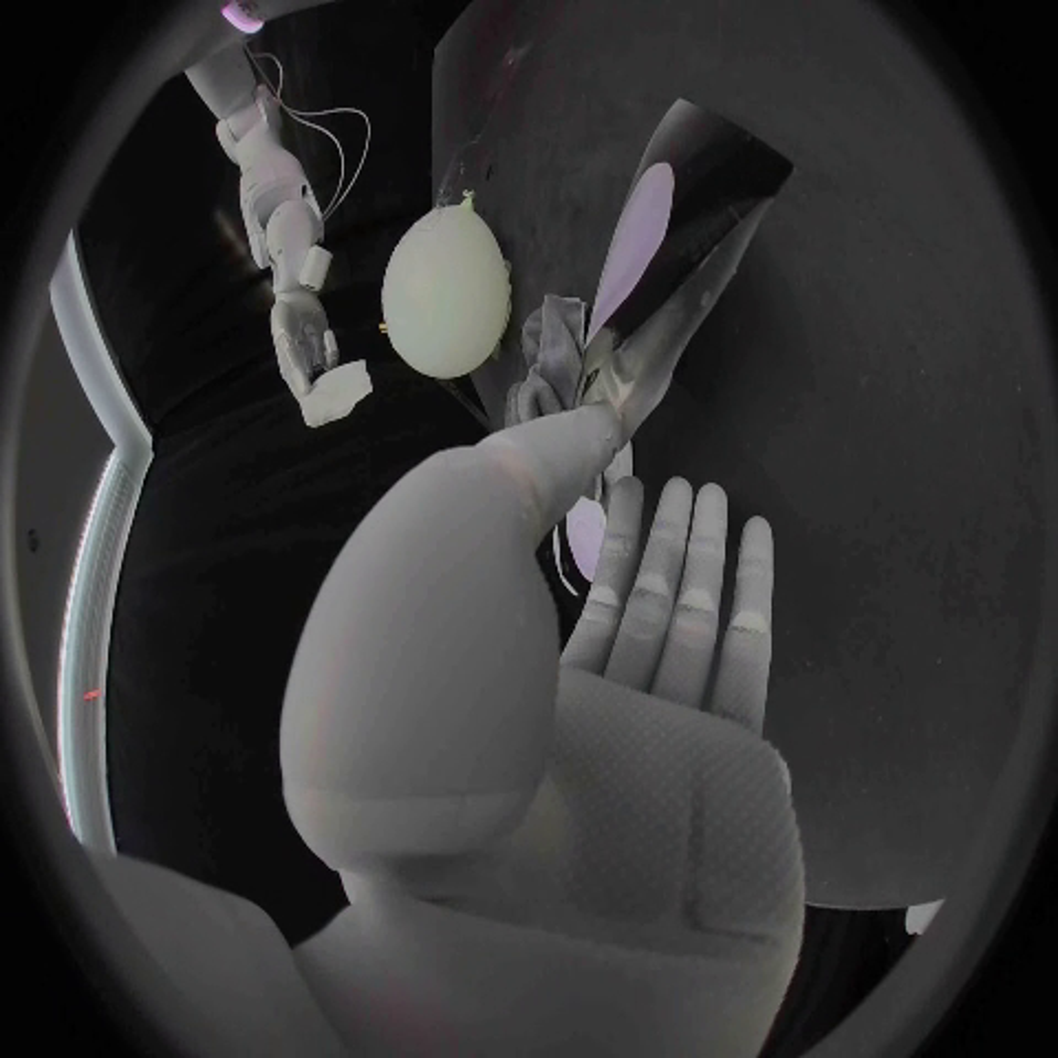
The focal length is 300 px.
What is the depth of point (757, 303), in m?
0.109
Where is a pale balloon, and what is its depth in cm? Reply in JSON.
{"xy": [448, 298], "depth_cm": 29.0}
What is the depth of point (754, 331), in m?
0.115
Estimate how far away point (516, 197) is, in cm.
26.8
